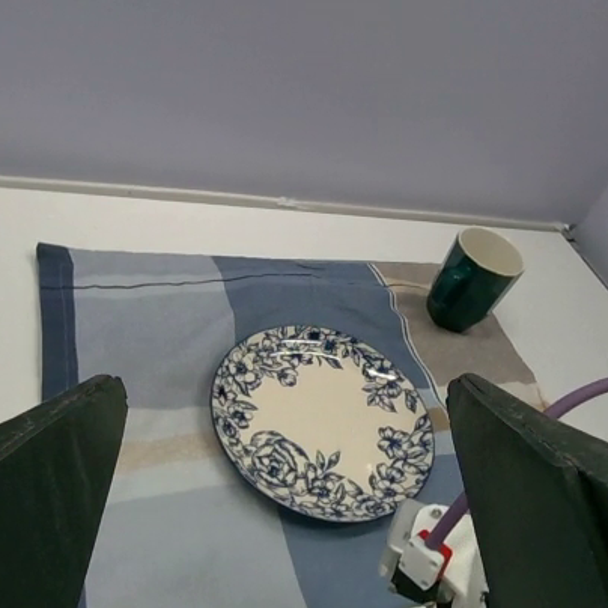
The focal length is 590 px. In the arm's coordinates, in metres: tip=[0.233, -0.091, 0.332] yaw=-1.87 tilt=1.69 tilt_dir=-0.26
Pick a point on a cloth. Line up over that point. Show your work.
Cloth: pixel (206, 572)
Where the gripper would land: below the image
Gap right in the image ≈ 0.026 m
Gap up in the image ≈ 0.086 m
Image right, in the arm's axes = (cos(yaw), sin(yaw)) = (cos(-1.87), sin(-1.87)) = (-0.295, -0.956)
Image up, in the arm's axes = (-sin(yaw), cos(yaw)) = (0.956, -0.295)
Move = gap right * image right + gap up * image up = 0.026 * (-0.295, -0.956) + 0.086 * (0.956, -0.295) = (0.075, -0.050) m
Goal = tip + move = (0.233, -0.091) + (0.075, -0.050) = (0.308, -0.141) m
Distance to move = sqrt(0.075^2 + (-0.050)^2) = 0.090 m
Already lined up (within 0.02 m)? 0.090 >= 0.02, so no
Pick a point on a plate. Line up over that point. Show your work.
Plate: pixel (324, 426)
Where the gripper would land: below the image
Gap right in the image ≈ 0.117 m
Gap up in the image ≈ 0.232 m
Image right, in the arm's axes = (cos(yaw), sin(yaw)) = (cos(-1.87), sin(-1.87)) = (-0.295, -0.956)
Image up, in the arm's axes = (-sin(yaw), cos(yaw)) = (0.956, -0.295)
Move = gap right * image right + gap up * image up = 0.117 * (-0.295, -0.956) + 0.232 * (0.956, -0.295) = (0.187, -0.180) m
Goal = tip + move = (0.233, -0.091) + (0.187, -0.180) = (0.420, -0.271) m
Distance to move = sqrt(0.187^2 + (-0.180)^2) = 0.260 m
Already lined up (within 0.02 m)? 0.260 >= 0.02, so no
